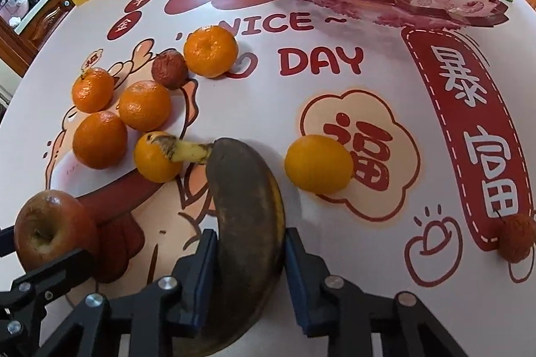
**Turn the image a quarter turn anticlockwise: which of the apple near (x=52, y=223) or the yellow fruit near (x=317, y=163) is then nearer the right-hand edge?**
The apple.

**Drag the apple horizontally toward the nearest side edge of the frame. Which of its sides is at the back, right or left?**
Right.

**To make the apple bump the yellow fruit near (x=317, y=163) by a sideways shove, should the shove go rightward or leftward, as the camera sees it?**
Rightward.

